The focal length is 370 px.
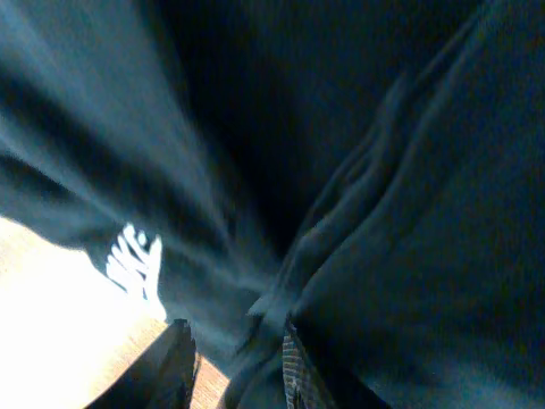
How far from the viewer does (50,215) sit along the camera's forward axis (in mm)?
123

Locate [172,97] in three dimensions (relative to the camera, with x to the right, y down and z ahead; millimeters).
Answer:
(-24, -26, 87)

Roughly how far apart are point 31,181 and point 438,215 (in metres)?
0.126

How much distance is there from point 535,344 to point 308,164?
61 mm

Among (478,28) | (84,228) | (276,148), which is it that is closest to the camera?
(478,28)

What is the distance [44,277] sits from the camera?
0.555ft

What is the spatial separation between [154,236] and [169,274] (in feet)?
0.048

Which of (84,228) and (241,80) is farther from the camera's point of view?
(84,228)

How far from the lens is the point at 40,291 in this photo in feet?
0.577

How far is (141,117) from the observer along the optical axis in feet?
0.312

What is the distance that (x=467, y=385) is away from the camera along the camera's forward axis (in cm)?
9.1

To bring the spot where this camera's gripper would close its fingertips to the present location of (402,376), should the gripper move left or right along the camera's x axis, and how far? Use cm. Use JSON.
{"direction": "right", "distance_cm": 4.2}

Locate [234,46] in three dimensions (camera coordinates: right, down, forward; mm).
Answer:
(-9, -36, 82)

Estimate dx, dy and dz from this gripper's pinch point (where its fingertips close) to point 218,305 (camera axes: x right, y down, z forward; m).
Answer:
(-0.008, -0.003, 0.019)

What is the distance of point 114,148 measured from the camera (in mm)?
105

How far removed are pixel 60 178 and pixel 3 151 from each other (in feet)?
0.103

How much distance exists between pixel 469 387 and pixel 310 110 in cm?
7.5

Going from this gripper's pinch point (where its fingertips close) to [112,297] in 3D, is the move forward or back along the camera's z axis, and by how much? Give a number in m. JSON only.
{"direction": "forward", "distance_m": 0.055}

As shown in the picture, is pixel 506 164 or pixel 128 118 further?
pixel 128 118

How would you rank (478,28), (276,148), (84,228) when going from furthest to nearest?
(84,228) > (276,148) > (478,28)

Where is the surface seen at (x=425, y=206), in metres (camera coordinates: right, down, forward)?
(0.031, 0.000, 0.080)

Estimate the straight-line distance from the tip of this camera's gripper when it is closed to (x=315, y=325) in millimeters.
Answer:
20

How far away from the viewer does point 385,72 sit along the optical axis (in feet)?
0.249

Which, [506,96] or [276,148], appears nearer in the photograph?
[506,96]

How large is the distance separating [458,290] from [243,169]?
56mm

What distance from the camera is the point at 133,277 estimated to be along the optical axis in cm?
12.2

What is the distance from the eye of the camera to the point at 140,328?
5.82 inches
